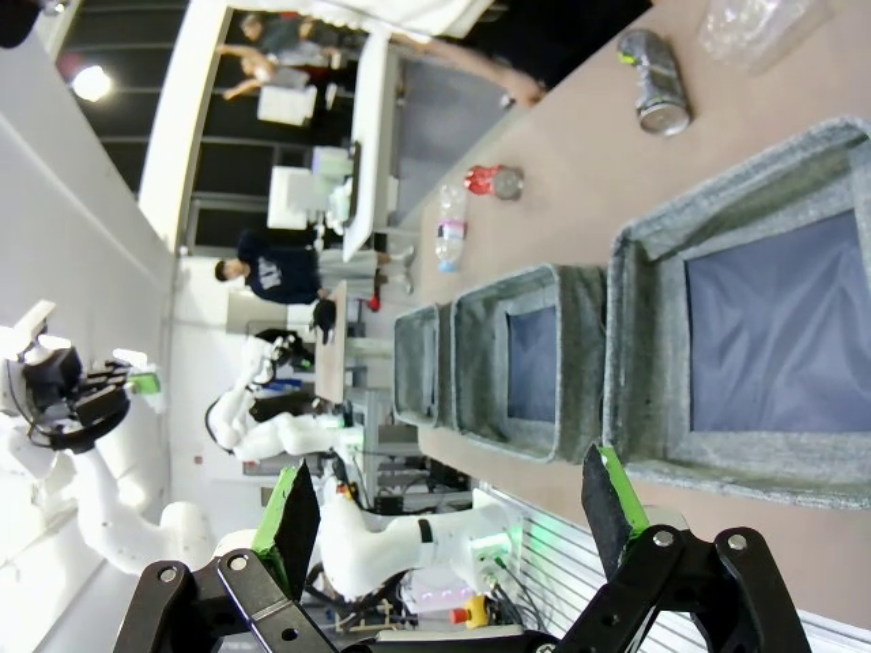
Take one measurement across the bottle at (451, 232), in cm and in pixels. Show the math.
Physical size ≈ 17.2 cm
Opposite edges: (448, 271), (455, 185)
Apparent size = √((455 - 448)² + (271 - 185)²) = 86 px
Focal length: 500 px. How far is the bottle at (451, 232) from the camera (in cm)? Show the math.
Distance = focal length · physical size / apparent size = 500 · 17.2 / 86 = 100.0 cm
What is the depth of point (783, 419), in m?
0.31
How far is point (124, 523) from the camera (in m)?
0.68
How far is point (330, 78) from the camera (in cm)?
439.6
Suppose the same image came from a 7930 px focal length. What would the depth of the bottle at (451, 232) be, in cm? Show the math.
Distance = focal length · physical size / apparent size = 7930 · 17.2 / 86 = 1586.0 cm
